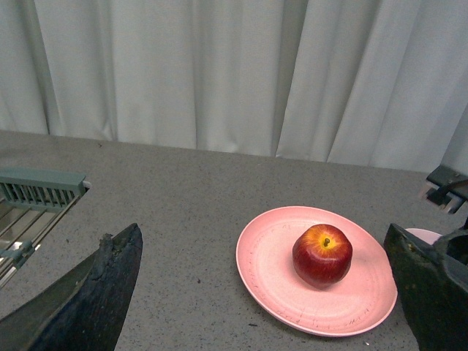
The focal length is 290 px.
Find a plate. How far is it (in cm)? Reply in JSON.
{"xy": [352, 307], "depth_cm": 38.6}
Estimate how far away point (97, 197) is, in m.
0.569
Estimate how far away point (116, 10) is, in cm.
59.1
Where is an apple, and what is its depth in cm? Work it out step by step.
Location: (322, 251)
Endpoints: (301, 277), (344, 234)
Size in pixels = √((344 − 301)² + (277 − 234)²) = 61 px
True size ≈ 8.2 cm
Distance from the camera = focal length × true size / size in pixels = 290 × 8.2 / 61 = 39.0 cm
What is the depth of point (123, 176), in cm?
63.1
